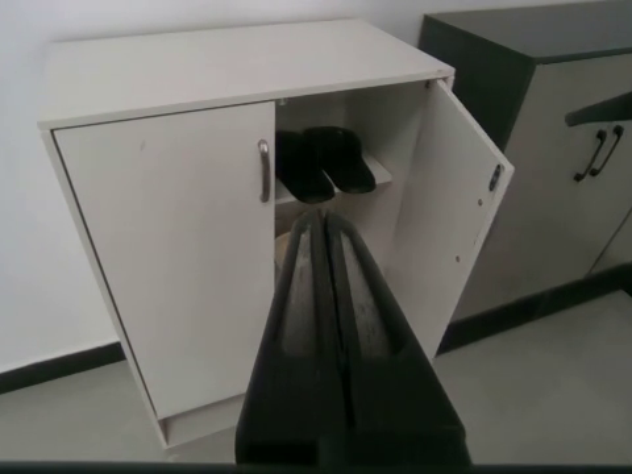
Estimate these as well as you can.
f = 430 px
Q1. Distance of the surface at (167, 53) relative to the surface at (278, 24)?
a) 403 mm
b) 253 mm
A1. b) 253 mm

Q2. How much distance separates the camera from the surface at (50, 63)?
a) 1955 mm
b) 3577 mm
c) 1069 mm
d) 584 mm
A2. d) 584 mm

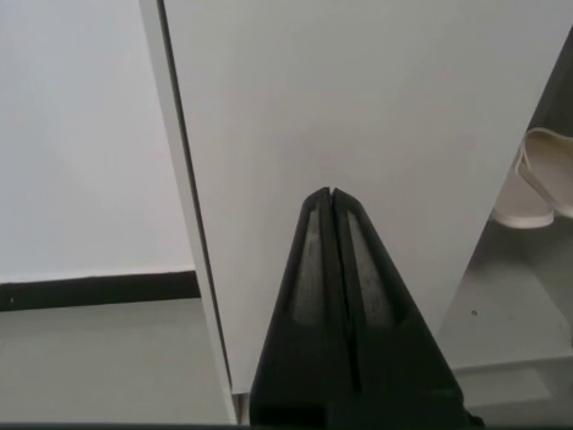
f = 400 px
Q3. Distance of the surface at (383, 121) relative to the surface at (233, 261)?
a) 192 mm
b) 413 mm
A3. a) 192 mm

Q4. How much distance separates the camera from the surface at (99, 211)?
a) 147 mm
b) 686 mm
c) 411 mm
d) 246 mm
A4. b) 686 mm

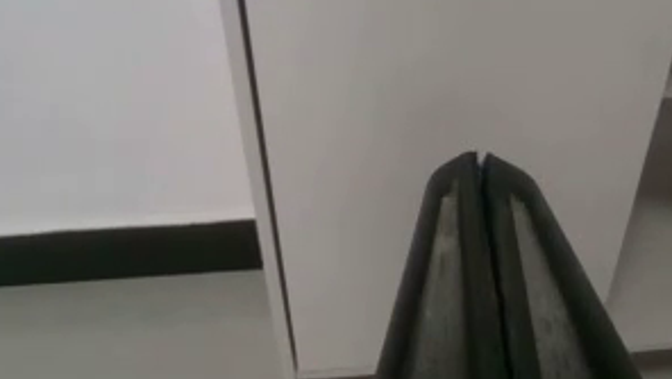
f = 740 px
Q5. Distance of the surface at (141, 246) relative to the surface at (175, 60)?
a) 442 mm
b) 144 mm
c) 82 mm
d) 252 mm
A5. d) 252 mm

Q6. How much distance separates the camera from the surface at (175, 60)?
a) 782 mm
b) 1578 mm
c) 3184 mm
A6. a) 782 mm

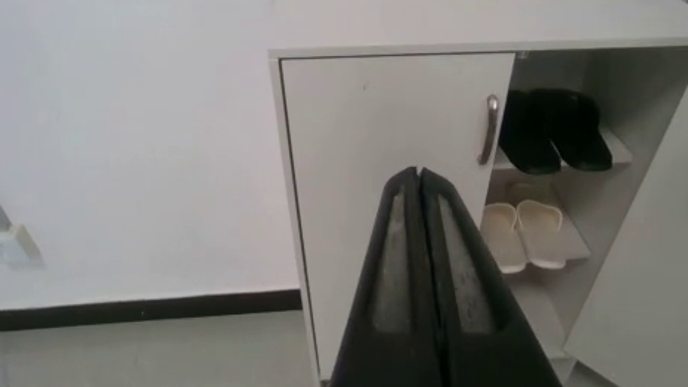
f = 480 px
Q7. Distance of the surface at (220, 231) relative to the surface at (259, 266)?
a) 281 mm
b) 143 mm
c) 200 mm
d) 102 mm
A7. b) 143 mm

Q8. How much distance separates the camera from the surface at (666, 305)?
a) 1552 mm
b) 780 mm
A8. b) 780 mm

